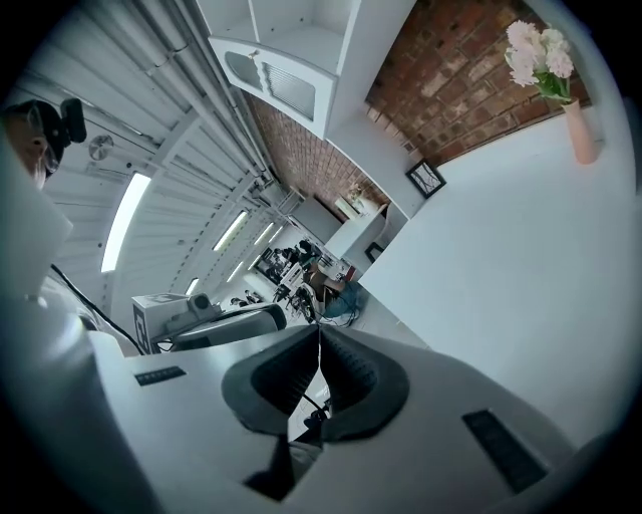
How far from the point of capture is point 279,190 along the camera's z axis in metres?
3.854

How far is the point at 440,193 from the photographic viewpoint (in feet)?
1.735

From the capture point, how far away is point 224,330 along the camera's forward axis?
0.092 meters

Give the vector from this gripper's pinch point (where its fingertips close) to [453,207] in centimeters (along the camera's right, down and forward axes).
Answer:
(44.9, -21.0, 30.0)

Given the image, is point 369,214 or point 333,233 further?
point 333,233

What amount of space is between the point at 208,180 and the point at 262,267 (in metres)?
2.475

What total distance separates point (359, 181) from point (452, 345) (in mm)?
1318

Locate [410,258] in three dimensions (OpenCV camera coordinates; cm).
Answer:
(28.3, 1.5, 44.8)

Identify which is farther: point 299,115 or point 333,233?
point 333,233

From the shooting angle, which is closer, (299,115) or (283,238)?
(299,115)

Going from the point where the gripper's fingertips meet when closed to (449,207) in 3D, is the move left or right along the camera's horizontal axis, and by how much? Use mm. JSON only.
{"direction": "right", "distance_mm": 449}

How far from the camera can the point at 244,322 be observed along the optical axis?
97 mm

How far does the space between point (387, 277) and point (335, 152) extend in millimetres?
1102

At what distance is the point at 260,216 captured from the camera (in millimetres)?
3950

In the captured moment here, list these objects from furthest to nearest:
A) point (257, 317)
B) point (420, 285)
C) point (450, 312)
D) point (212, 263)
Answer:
point (212, 263)
point (420, 285)
point (450, 312)
point (257, 317)

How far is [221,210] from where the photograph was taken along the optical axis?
9.405ft

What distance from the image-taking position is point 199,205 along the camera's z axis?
221.4 centimetres

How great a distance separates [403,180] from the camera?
1.928 ft

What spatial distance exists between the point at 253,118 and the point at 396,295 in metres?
2.336

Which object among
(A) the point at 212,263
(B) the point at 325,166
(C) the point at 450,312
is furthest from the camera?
(A) the point at 212,263

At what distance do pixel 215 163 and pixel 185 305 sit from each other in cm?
274.5

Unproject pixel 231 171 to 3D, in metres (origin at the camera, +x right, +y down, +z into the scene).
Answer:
(-1.679, -1.522, 2.349)

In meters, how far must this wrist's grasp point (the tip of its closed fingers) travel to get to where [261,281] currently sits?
4.296

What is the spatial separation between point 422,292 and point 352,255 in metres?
0.889

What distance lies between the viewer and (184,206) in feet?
6.205

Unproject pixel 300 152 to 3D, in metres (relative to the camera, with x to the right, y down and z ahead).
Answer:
(-0.250, -1.152, 1.524)

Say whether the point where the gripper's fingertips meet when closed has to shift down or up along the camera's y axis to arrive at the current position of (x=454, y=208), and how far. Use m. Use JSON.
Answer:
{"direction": "up", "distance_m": 0.204}
